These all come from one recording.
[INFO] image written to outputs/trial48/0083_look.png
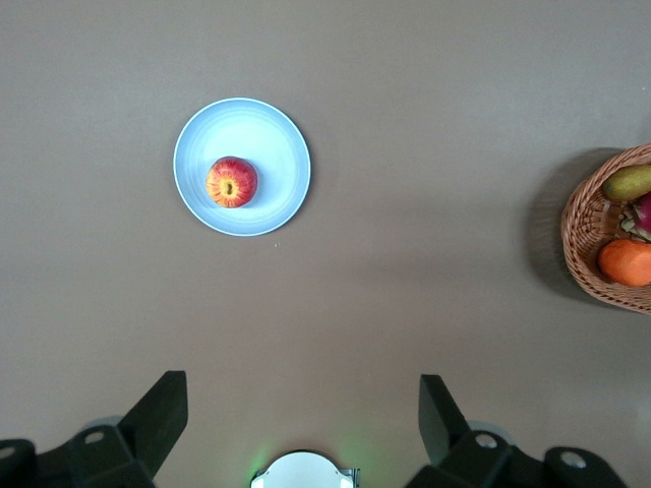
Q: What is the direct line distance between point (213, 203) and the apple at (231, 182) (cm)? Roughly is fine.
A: 8 cm
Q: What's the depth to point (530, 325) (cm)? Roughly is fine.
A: 67 cm
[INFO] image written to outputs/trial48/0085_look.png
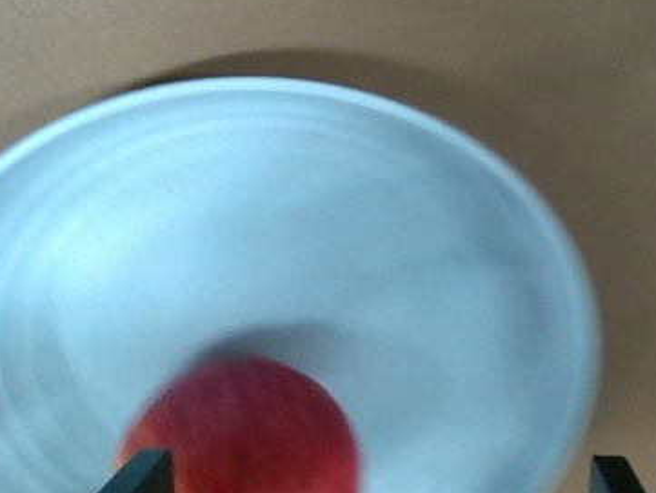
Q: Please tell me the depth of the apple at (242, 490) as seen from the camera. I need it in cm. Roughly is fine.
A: 18 cm
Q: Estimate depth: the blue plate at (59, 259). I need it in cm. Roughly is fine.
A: 21 cm
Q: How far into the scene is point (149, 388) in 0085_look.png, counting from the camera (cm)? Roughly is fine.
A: 23 cm
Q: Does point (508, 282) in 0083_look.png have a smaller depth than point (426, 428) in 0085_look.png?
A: Nope
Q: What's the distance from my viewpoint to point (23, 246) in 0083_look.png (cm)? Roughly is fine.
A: 61 cm
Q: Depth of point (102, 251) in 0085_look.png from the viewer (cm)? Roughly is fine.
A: 21 cm
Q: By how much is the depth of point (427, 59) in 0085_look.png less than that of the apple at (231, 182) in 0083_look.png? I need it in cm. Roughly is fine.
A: 34 cm
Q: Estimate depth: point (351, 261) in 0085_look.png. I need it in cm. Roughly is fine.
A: 21 cm
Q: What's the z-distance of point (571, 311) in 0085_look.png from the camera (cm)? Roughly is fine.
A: 21 cm
